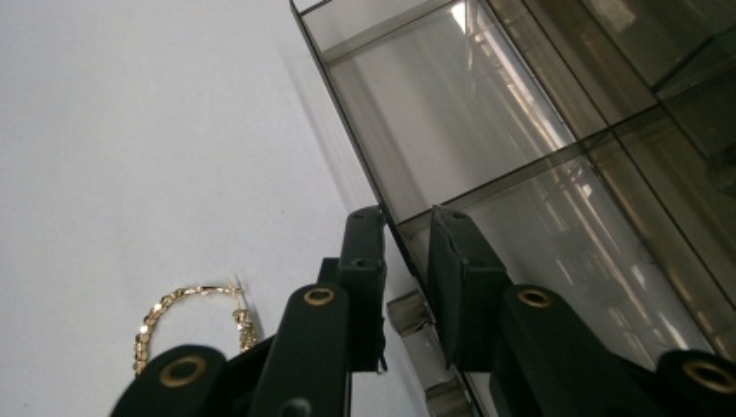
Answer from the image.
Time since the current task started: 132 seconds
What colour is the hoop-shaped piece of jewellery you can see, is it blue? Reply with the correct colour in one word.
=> Gold
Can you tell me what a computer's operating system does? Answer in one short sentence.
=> It manages the computer's hardware and lets other programs run.
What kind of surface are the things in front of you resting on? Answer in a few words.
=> A plain white surface
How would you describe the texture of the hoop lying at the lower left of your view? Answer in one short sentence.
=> It looks bumpy and beaded, with many small shiny segments.
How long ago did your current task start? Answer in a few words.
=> 132 seconds ago
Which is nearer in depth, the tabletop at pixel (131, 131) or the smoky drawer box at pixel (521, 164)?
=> the smoky drawer box
